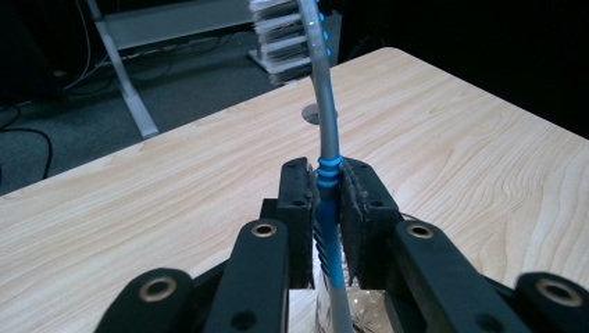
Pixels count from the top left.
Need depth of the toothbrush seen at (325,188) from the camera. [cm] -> Estimated at 10.0 cm.
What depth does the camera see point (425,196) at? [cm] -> I'd estimate 32.1 cm.
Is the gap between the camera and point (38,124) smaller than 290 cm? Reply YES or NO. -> YES
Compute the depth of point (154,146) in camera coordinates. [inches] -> It's about 14.2 in away.
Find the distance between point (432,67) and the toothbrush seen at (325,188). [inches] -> I get 19.8 in.
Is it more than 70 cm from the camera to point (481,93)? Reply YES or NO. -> NO
